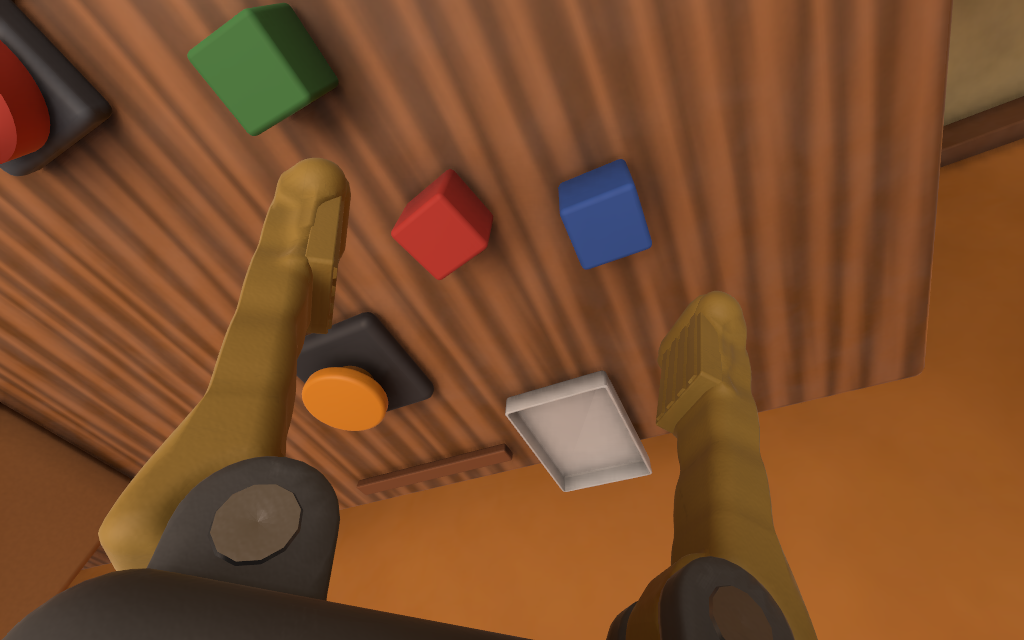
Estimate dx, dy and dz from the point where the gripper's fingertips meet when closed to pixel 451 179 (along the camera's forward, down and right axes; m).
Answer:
(0.177, -0.082, -0.045)

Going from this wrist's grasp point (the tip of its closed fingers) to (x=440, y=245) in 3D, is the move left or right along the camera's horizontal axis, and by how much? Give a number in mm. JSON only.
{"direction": "left", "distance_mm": 52}

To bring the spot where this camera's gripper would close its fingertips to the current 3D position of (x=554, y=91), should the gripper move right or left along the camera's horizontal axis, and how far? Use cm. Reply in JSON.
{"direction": "right", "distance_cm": 2.5}

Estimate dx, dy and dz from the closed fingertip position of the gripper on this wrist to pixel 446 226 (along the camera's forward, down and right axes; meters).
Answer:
(0.165, -0.047, -0.047)

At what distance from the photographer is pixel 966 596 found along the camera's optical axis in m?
0.471

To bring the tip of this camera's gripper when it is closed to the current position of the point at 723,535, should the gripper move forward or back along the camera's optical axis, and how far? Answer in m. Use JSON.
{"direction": "back", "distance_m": 0.059}

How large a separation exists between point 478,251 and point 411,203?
0.066 metres

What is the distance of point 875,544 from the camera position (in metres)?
0.536

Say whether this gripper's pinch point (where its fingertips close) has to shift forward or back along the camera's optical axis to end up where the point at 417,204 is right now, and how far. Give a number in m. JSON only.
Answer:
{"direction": "forward", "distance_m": 0.174}

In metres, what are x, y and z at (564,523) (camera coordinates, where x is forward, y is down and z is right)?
(0.735, 0.333, 0.086)

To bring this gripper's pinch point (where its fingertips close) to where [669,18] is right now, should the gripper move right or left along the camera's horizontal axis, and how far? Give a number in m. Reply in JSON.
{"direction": "right", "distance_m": 0.089}

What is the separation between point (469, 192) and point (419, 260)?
62mm

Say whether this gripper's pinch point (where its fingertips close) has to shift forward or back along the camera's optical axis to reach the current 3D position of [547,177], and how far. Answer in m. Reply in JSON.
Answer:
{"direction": "forward", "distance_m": 0.191}

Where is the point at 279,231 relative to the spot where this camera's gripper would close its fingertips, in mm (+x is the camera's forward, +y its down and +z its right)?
(-38, -3, -53)

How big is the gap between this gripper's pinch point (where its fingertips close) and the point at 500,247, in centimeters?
23.4

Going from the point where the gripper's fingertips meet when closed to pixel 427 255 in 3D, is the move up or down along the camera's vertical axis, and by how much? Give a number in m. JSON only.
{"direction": "up", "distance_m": 0.030}

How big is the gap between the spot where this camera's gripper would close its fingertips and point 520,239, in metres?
0.230

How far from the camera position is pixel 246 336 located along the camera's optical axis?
0.240 feet

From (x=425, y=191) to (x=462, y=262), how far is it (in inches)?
2.32

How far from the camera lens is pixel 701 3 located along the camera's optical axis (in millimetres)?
258
